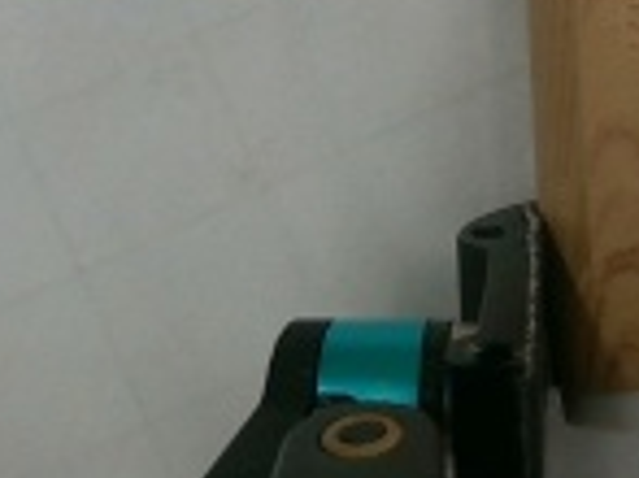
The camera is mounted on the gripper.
please estimate depth for the spot at pixel column 523, row 367
Report lengths in cm. Just the number.
6.3
Could you check which is nearer to the camera, the spot at pixel column 506, row 145 or the spot at pixel column 497, row 349?
spot at pixel column 497, row 349
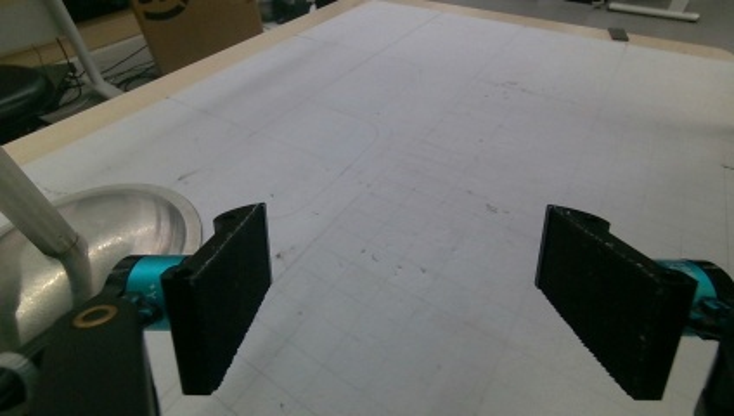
please estimate depth for the spot at pixel column 236, row 274
Report lengths in cm. Just the number.
8.5
Could you check which is nearer to the camera, the spot at pixel column 599, row 18 or the spot at pixel column 0, row 151?
spot at pixel column 0, row 151
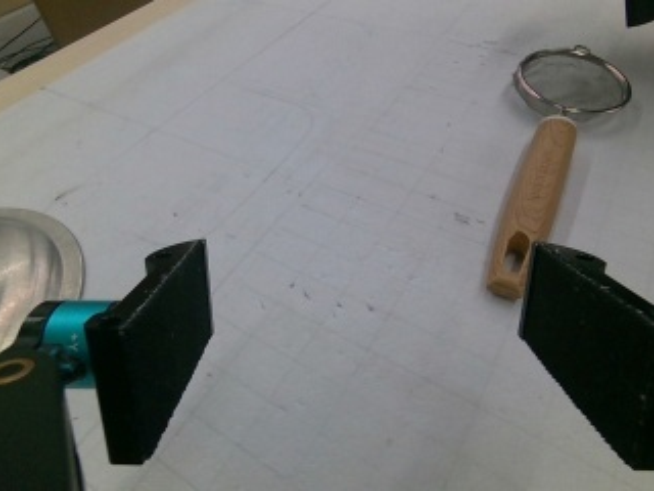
please estimate depth for the spot at pixel column 199, row 269
Report lengths in cm. Just the number.
9.8
Could you check which is nearer to the camera, the spot at pixel column 17, row 277 or the spot at pixel column 460, row 70?
spot at pixel column 17, row 277
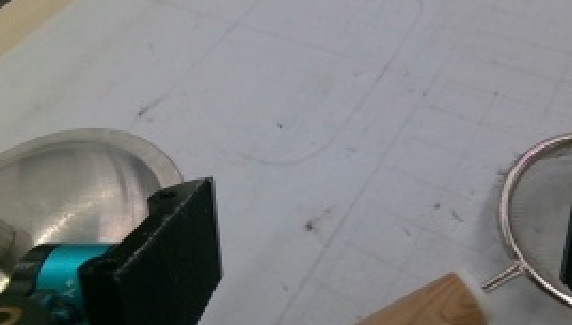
please estimate depth for the spot at pixel column 440, row 131
Report lengths in cm. Just the number.
20.6
Could you check which is nearer to the camera, the spot at pixel column 197, row 24 or the spot at pixel column 459, row 281?
spot at pixel column 459, row 281
